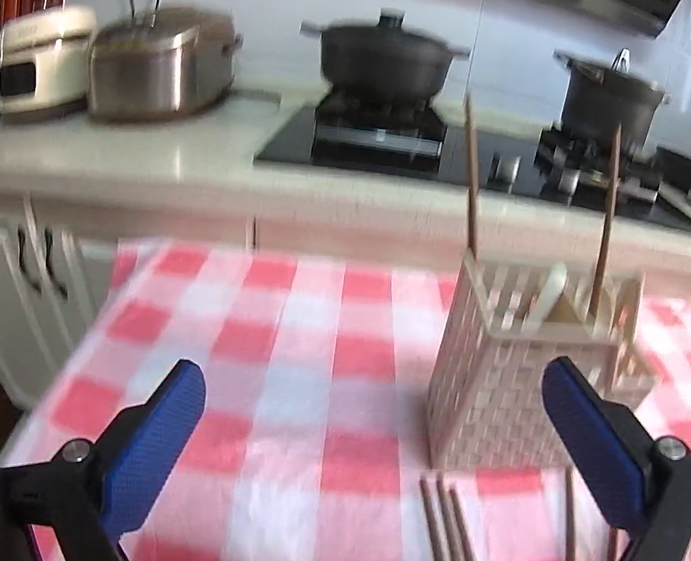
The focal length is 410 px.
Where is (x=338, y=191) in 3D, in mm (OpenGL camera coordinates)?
(-8, 100, -456)

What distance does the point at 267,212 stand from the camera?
0.458 m

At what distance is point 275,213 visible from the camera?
0.458 meters

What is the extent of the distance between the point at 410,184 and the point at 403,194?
1.73 inches

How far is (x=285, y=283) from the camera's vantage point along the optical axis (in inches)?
18.19

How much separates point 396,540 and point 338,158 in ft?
1.522

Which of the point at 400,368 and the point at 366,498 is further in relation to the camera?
the point at 400,368

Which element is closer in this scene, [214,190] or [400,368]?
[400,368]

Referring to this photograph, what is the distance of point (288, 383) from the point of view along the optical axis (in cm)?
34.2

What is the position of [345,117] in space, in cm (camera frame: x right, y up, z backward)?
(-0.2, 25.6, -61.5)

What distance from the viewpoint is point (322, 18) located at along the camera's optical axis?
830 millimetres

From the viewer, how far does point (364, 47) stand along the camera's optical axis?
0.549m

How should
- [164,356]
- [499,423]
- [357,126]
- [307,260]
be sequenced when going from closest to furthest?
[499,423] → [164,356] → [307,260] → [357,126]

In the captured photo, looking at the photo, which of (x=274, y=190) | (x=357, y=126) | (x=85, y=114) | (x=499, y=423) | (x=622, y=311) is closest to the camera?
(x=499, y=423)

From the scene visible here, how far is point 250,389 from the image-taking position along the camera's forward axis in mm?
330

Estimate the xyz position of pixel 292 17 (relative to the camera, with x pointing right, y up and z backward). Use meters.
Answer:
(-0.136, 0.620, -0.831)

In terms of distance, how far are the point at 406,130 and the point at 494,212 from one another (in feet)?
0.797

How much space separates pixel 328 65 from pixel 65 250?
1.699 feet

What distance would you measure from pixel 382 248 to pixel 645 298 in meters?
0.419

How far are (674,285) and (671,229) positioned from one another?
95 mm

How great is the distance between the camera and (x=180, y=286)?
17.12 inches

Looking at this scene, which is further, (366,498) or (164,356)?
(164,356)

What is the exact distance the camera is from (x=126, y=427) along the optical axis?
8.2 centimetres
